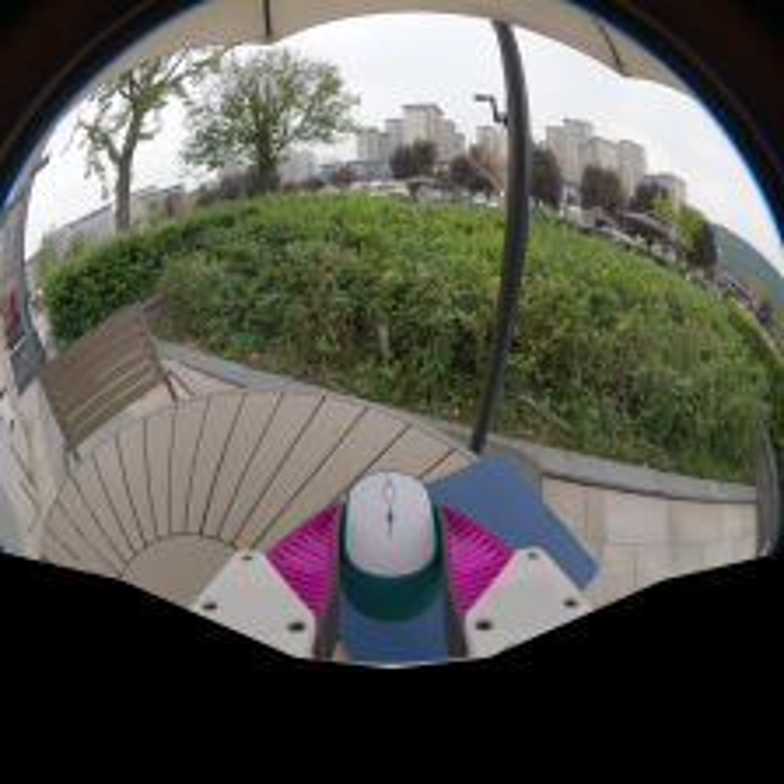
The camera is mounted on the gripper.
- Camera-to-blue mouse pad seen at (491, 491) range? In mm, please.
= 323
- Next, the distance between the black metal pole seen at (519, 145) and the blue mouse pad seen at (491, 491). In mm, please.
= 614
